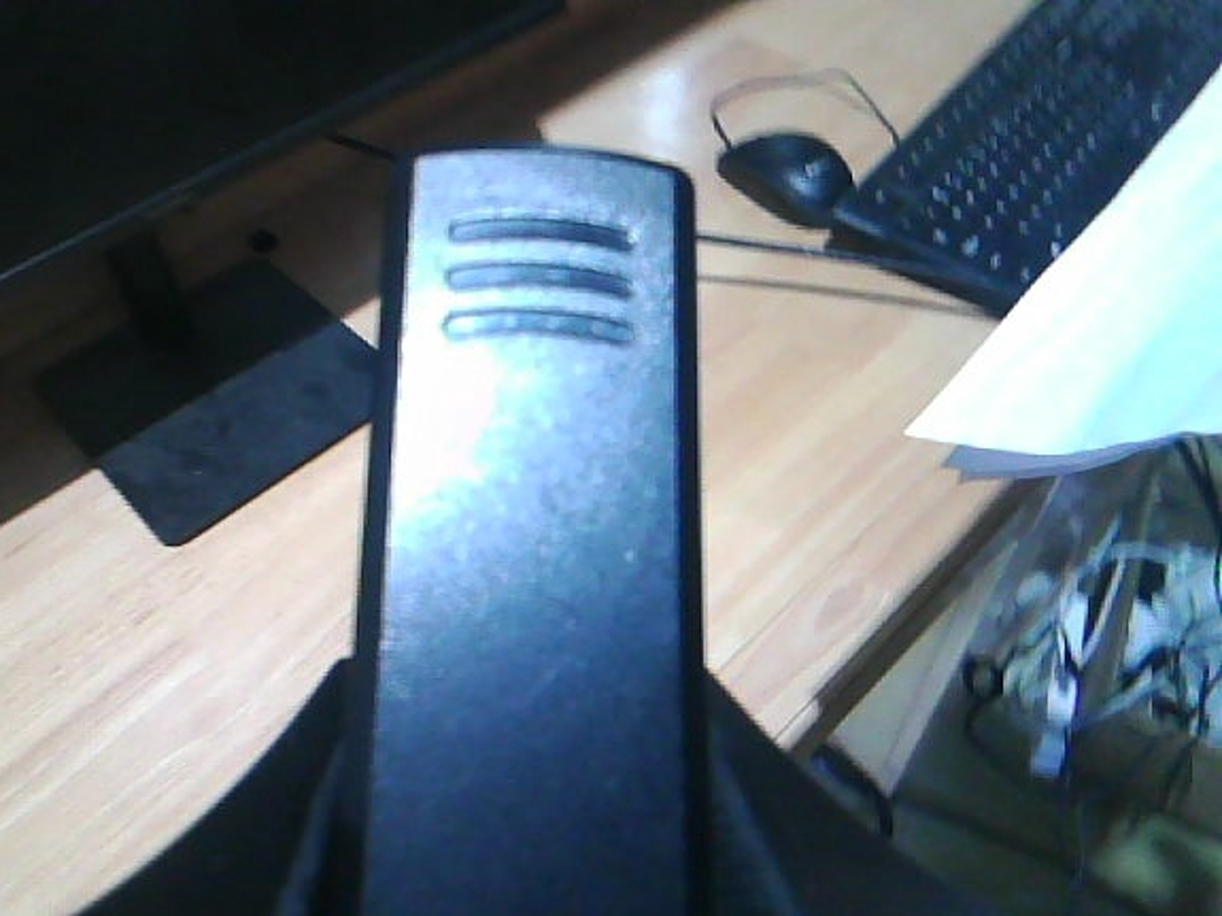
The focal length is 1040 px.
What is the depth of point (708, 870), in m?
0.074
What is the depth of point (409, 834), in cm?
7.8
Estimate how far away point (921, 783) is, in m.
1.272
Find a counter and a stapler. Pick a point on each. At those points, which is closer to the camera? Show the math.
Counter: at (56, 704), depth ~ 52.7 cm
Stapler: at (532, 534), depth ~ 9.5 cm
Depths: 9.5 < 52.7
Closer to the camera: stapler
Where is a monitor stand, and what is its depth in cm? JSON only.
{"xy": [213, 426], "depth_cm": 63.1}
